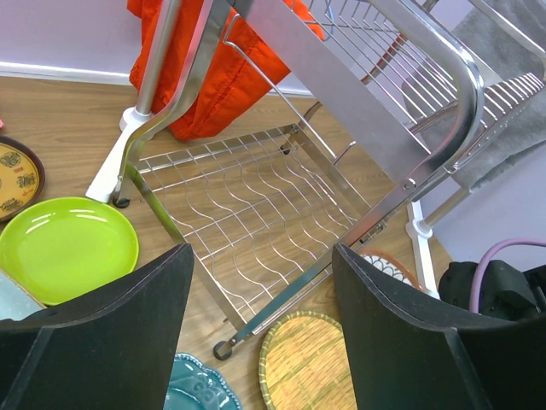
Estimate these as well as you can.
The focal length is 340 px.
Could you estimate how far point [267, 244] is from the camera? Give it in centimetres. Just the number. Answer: 57.6
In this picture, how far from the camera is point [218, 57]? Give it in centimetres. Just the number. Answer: 46.7
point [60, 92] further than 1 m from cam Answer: No.
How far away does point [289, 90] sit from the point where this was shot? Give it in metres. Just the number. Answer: 0.924
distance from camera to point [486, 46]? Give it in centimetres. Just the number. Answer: 52.9
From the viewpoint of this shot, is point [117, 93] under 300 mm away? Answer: No.
